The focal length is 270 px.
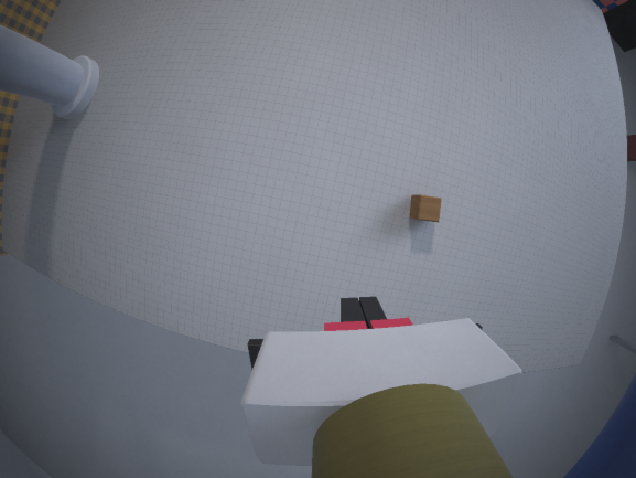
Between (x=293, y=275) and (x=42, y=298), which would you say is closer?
(x=293, y=275)

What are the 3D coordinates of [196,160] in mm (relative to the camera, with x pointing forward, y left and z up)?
(250, 125, 80)

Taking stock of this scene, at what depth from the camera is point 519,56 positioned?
24.0 cm

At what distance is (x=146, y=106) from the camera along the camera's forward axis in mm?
236

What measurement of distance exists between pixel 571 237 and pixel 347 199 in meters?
0.361

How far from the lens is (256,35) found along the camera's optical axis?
0.231 meters

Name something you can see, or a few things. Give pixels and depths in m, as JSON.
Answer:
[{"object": "cube", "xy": [426, 208], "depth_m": 0.241}]

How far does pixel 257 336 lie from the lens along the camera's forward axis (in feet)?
0.917

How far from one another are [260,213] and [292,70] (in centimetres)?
15.4

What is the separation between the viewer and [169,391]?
1025mm

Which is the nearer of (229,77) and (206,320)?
(229,77)

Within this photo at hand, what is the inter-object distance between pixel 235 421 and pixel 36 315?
54.66 inches

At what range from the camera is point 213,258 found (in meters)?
0.265

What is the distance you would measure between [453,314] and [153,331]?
45.72 inches

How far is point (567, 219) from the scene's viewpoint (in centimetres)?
27.6

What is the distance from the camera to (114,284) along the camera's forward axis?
26.5 cm

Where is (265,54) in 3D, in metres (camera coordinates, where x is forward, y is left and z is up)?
(0.235, 0.056, 0.195)
